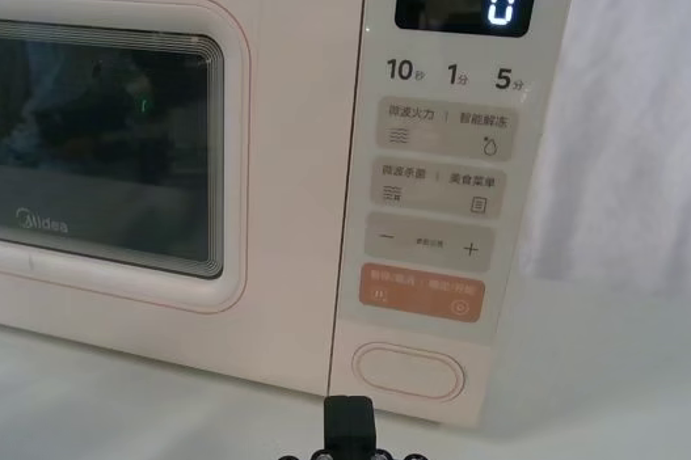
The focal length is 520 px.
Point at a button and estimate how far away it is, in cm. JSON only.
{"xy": [384, 366], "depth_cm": 26.6}
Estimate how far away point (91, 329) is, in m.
0.31
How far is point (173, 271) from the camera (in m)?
0.29
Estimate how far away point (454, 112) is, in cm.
21.5
